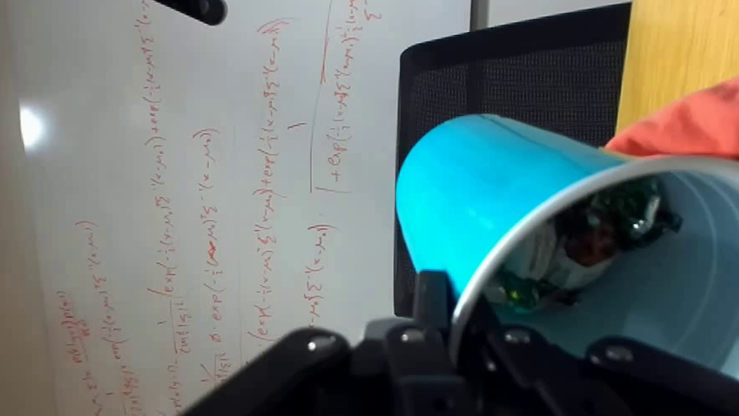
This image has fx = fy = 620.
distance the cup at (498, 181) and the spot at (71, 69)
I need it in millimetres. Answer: About 1819 millimetres apart.
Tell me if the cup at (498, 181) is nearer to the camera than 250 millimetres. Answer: Yes.
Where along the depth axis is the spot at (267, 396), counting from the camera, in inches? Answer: Maybe 4.1 inches.
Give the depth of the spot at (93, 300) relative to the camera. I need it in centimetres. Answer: I'd estimate 186.5 centimetres.
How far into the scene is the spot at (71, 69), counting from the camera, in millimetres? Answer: 1711 millimetres or so.
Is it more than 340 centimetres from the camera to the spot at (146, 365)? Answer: No.
